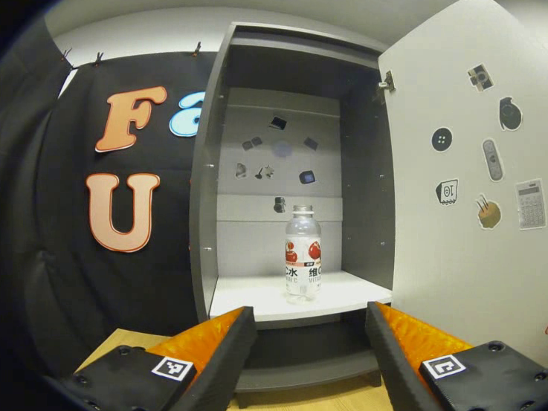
### I'd like to know the distance between the spot at x=482, y=120 and the bottle at pixel x=302, y=253. Use mm. Digits only.
360

### I'd like to know the distance between the spot at x=329, y=215 and the spot at x=163, y=140. Use mm. Digits only.
644

### I'd like to know the distance between the spot at x=354, y=275 and the spot at x=450, y=278. Use mm. Digits only.
339

### I'd like to know the distance between the spot at x=302, y=213 and the spot at x=348, y=117. Use mm. Digits only.
422

### depth of the bottle at pixel x=302, y=253
Use mm. Digits only.
385

### Need depth of the spot at x=450, y=278 from the camera. Use mm. Digits only.
259

